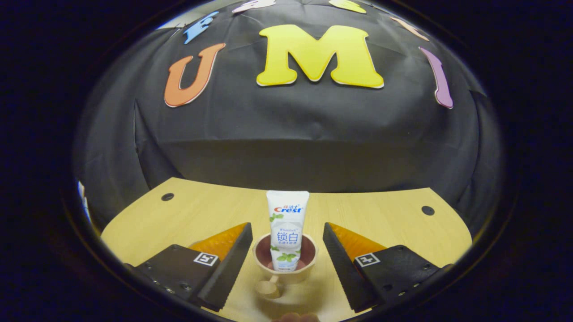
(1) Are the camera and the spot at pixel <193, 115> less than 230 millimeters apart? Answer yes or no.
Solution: No.
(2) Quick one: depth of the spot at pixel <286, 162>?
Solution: 443 millimeters.
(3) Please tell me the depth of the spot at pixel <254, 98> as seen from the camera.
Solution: 371 millimeters.
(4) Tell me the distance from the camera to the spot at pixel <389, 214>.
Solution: 308 millimeters.
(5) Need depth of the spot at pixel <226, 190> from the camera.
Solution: 461 millimeters.
